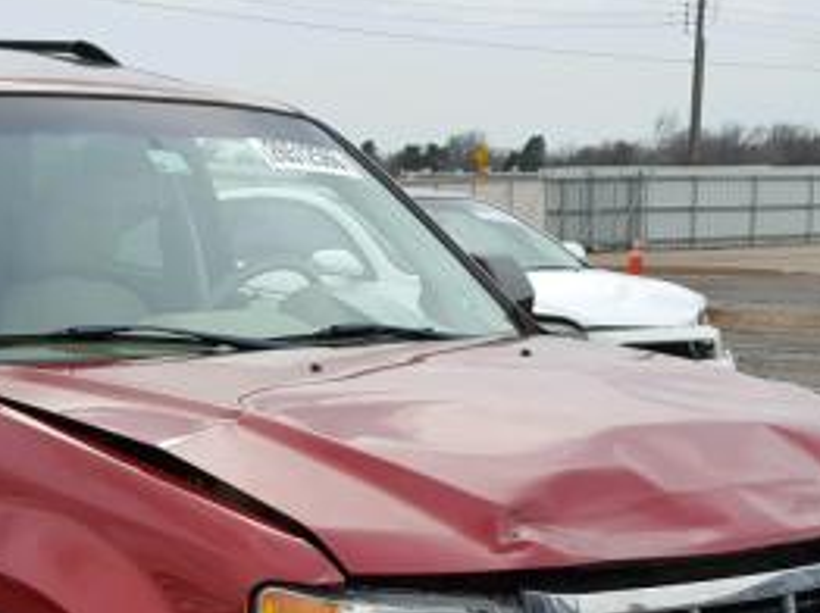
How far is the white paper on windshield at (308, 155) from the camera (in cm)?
466.4
